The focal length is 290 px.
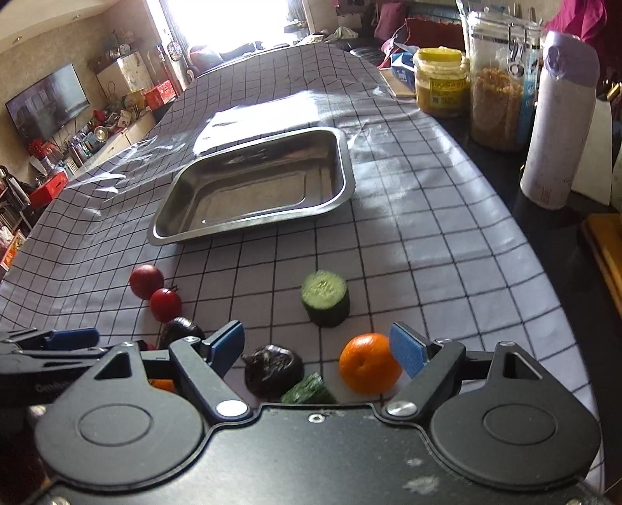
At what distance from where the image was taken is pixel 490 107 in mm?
290

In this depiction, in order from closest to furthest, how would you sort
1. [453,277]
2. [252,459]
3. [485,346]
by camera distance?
[252,459]
[485,346]
[453,277]

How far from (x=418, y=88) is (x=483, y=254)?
318 millimetres

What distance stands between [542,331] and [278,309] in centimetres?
22.0

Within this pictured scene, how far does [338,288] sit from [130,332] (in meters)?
0.231

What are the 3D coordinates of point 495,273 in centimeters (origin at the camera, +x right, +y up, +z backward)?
(15.2, -1.6, -21.7)

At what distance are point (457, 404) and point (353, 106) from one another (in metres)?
0.511

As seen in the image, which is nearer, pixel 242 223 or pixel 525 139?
pixel 242 223

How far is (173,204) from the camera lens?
35.2 cm

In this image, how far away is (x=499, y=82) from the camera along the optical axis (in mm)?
258

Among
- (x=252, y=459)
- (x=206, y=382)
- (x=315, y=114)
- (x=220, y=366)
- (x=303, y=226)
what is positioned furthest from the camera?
(x=315, y=114)

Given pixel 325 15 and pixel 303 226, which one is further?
pixel 325 15

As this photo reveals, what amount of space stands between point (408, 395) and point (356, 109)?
0.485 meters

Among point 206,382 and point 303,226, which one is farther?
point 303,226

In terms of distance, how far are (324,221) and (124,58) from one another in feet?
14.473

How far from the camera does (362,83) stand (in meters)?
0.534

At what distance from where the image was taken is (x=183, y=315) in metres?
0.258

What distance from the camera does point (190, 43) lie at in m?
3.269

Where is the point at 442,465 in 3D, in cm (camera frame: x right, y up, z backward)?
(2.2, -3.8, -3.8)

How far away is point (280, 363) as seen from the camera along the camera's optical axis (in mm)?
186

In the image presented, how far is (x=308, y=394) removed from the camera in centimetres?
15.9

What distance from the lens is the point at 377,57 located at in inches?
81.50

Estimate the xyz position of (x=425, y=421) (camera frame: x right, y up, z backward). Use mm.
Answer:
(24, -38, -54)
